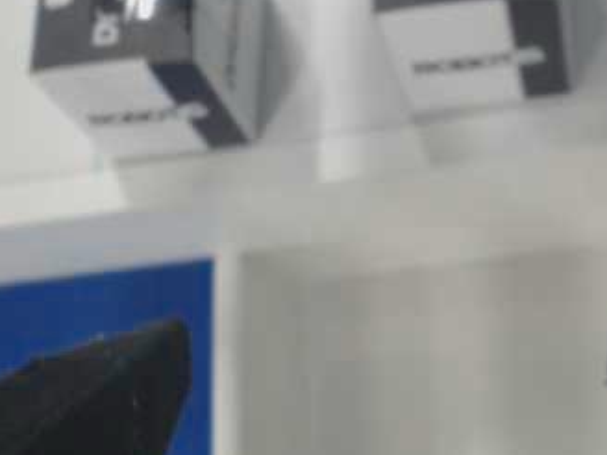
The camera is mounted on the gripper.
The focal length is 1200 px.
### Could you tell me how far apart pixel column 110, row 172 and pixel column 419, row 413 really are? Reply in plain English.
They're about 12.9 cm apart.

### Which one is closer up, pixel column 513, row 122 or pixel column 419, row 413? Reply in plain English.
That would be pixel column 513, row 122.

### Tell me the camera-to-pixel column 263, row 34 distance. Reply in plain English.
It's about 38.2 cm away.

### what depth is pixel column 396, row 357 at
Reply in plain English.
Depth: 41.3 cm.

